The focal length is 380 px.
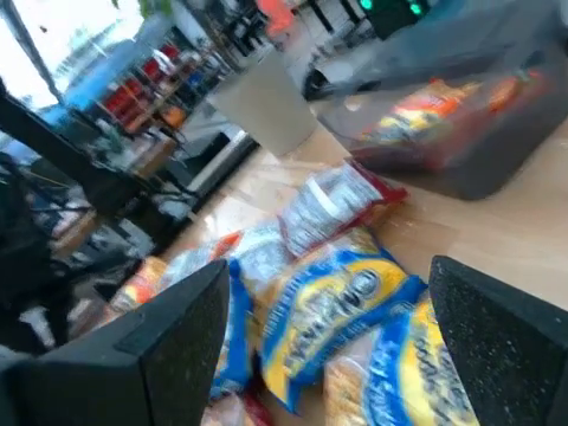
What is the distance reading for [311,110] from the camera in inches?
27.84

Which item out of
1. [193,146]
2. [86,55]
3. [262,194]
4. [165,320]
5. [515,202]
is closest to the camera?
[165,320]

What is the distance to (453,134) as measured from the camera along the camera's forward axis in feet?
0.867

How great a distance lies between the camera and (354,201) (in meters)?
0.338

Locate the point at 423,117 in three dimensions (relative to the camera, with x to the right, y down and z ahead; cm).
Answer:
(11.7, -8.0, 31.9)

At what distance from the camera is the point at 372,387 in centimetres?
19.0

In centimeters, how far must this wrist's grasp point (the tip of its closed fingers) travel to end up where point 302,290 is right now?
17.4

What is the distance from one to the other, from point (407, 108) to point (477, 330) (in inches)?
12.10

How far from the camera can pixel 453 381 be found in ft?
0.551

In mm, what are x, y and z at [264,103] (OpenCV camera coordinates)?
(-29, -164, 578)

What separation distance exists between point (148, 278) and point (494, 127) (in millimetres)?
453

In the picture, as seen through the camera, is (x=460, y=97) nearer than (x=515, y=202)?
No

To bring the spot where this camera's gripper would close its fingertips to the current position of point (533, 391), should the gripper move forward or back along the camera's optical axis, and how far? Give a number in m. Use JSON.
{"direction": "back", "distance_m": 0.044}

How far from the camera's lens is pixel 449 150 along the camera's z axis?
27.3 cm

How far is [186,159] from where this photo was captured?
2.716 meters

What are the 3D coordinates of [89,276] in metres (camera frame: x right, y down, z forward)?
(-0.184, 0.060, 0.369)

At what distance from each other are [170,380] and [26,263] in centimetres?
32.4

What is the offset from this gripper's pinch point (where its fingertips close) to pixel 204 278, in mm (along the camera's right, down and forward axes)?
(-33, -2, -16)

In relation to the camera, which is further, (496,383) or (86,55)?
(86,55)

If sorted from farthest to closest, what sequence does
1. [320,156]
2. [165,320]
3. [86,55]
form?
[86,55] > [320,156] > [165,320]

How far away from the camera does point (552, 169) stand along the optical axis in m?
0.259

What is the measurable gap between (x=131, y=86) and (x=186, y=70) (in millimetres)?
683

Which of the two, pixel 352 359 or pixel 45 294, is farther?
pixel 45 294

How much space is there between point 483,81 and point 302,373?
221 mm

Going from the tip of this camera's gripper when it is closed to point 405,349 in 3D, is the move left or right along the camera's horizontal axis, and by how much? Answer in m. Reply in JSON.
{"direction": "right", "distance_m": 0.049}

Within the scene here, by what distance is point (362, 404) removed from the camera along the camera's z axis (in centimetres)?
18.5

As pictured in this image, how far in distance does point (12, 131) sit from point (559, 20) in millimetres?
663
